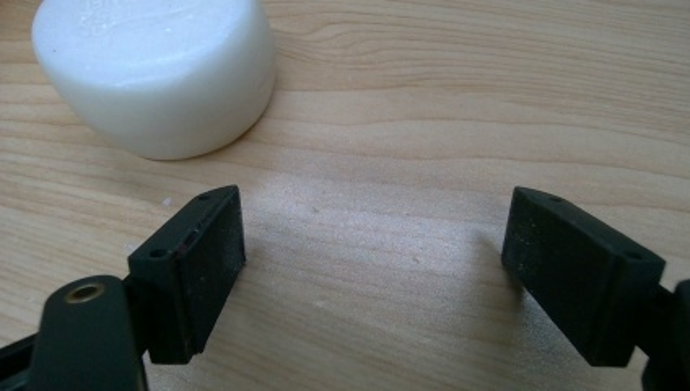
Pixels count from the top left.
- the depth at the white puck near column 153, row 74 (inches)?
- Approx. 3.5 inches.
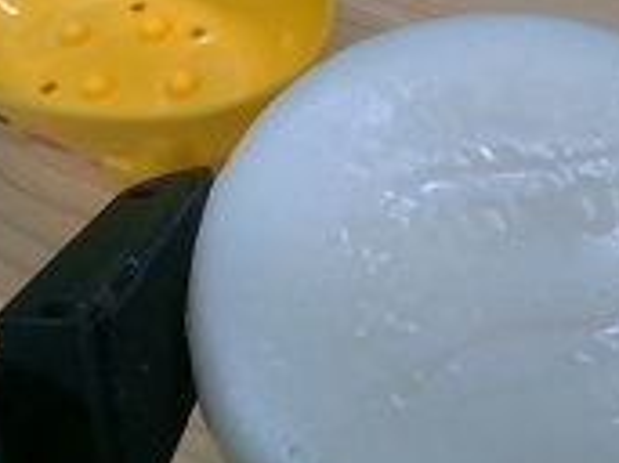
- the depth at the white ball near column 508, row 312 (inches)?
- Approx. 2.8 inches.
